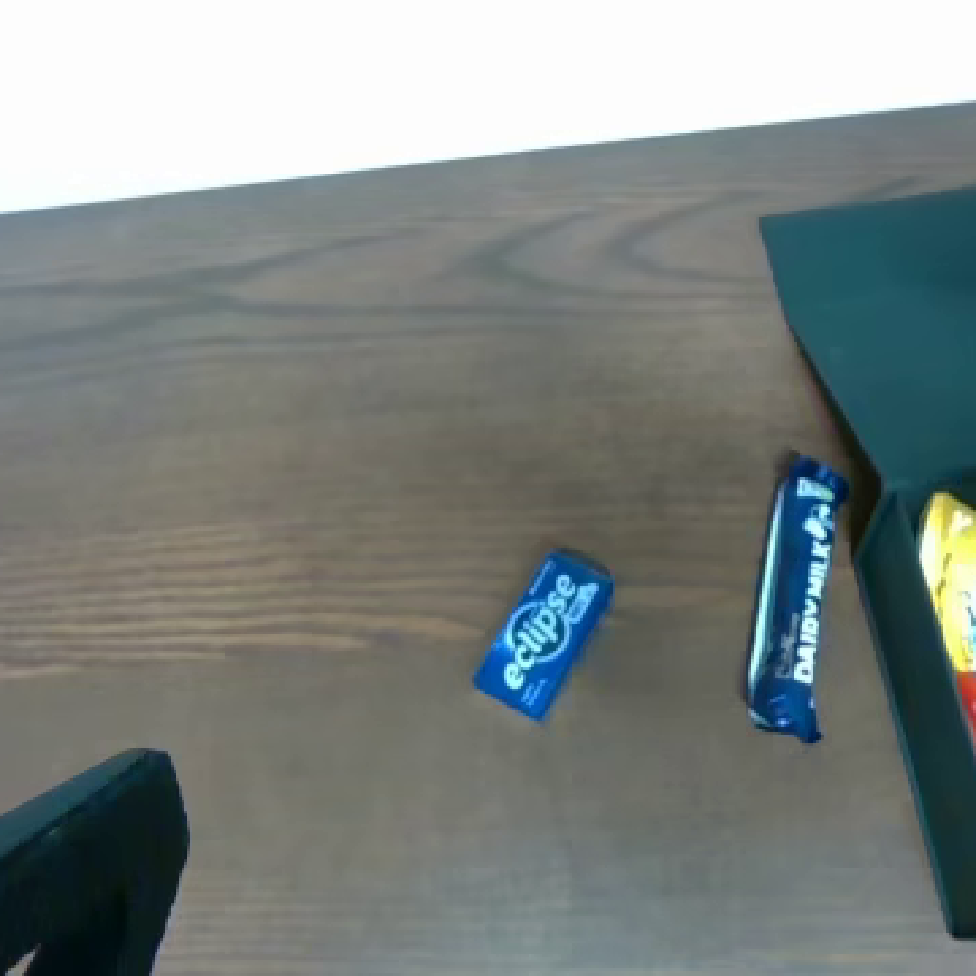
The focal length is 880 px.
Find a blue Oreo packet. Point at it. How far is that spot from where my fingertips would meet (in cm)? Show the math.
Where the fingertips would meet: at (569, 800), depth: about 9.5 cm
Blue Oreo packet: at (532, 654), depth: about 43.0 cm
Forward = object depth - fingertip depth = 43.0 - 9.5 = 33.5 cm
Right of the fingertips: about -2.1 cm
Down from the fingertips: about 4.7 cm
Total distance = sqrt(forward^2 + right^2 + down^2) = sqrt(33.5^2 + (-2.1)^2 + 4.7^2) = 33.9 cm
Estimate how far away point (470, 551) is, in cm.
48.3
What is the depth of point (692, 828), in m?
0.41
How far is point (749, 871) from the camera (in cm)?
39.9
